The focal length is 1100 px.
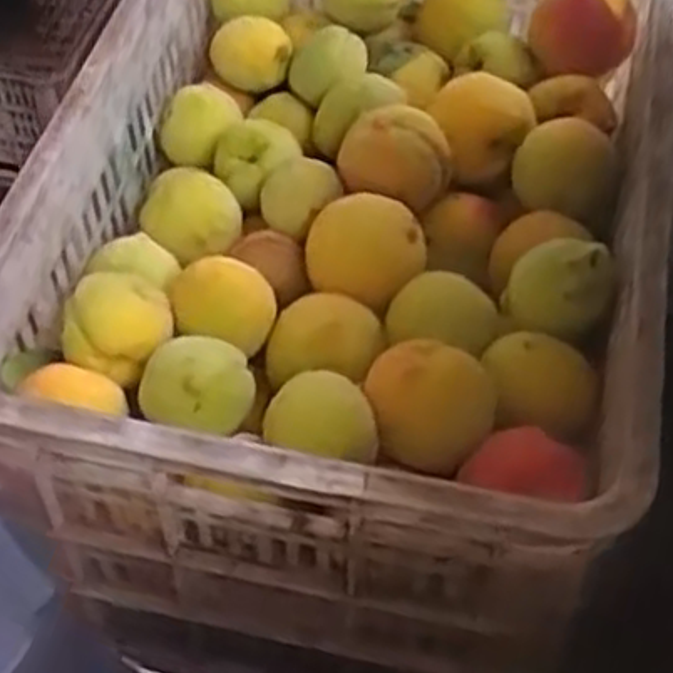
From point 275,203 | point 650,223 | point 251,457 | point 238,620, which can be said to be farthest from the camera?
point 275,203

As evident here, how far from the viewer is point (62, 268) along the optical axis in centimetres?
66.7

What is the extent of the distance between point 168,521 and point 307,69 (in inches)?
15.07

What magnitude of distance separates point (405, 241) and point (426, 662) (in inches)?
9.63

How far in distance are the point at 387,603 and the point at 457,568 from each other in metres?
0.046

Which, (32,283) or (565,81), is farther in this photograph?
(565,81)

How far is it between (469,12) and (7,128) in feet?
4.531

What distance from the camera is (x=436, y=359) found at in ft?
1.939

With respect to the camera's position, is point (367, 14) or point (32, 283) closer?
point (32, 283)

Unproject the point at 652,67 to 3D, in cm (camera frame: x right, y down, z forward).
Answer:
(19.1, -16.4, 68.7)

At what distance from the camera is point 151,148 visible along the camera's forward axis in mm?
784

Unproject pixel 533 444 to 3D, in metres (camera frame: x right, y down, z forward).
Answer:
(0.103, 0.057, 0.584)

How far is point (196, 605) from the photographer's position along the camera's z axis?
25.20 inches

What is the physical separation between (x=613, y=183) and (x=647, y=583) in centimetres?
23.9

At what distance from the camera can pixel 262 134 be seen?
0.747m

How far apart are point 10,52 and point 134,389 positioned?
4.774ft

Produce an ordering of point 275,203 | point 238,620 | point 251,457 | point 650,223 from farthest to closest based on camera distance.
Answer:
point 275,203, point 238,620, point 650,223, point 251,457

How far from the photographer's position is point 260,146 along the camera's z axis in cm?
73.5

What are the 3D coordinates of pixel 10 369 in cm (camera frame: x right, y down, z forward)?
(-18.2, 1.8, 60.4)

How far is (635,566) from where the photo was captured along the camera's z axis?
2.046 feet

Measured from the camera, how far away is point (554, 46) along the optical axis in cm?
75.8

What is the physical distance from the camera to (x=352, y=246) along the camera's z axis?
67.3 centimetres

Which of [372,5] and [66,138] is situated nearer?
[66,138]
